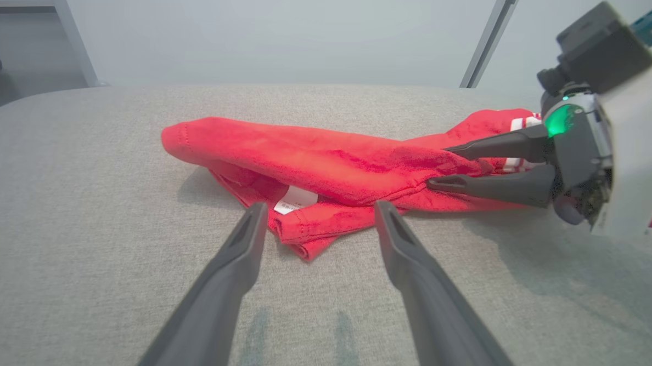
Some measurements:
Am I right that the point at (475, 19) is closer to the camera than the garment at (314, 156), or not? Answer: no
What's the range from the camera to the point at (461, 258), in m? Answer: The point at (461, 258) sits about 0.195 m away.
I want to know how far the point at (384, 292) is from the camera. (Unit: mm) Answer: Roughly 174 mm from the viewpoint.
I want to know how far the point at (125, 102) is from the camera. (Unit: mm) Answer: Its depth is about 308 mm.
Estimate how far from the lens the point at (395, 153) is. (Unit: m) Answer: About 0.208 m.
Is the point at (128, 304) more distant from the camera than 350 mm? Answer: no
